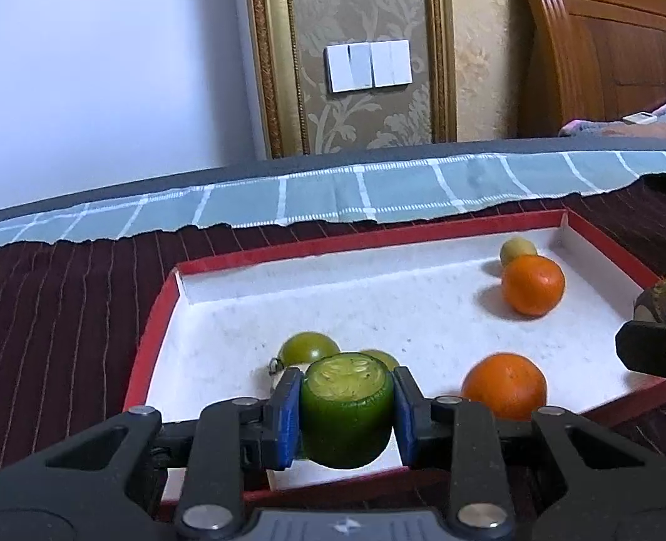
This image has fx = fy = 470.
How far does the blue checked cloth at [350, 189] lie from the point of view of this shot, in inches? About 20.4 in.
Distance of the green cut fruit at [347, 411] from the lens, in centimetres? The depth is 12.9 cm.
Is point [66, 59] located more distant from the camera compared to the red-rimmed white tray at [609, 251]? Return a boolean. True
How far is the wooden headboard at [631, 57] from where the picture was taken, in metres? Around 1.012 m.
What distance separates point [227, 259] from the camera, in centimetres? I'd estimate 32.6 cm.
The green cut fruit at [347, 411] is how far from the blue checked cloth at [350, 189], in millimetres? 410 mm
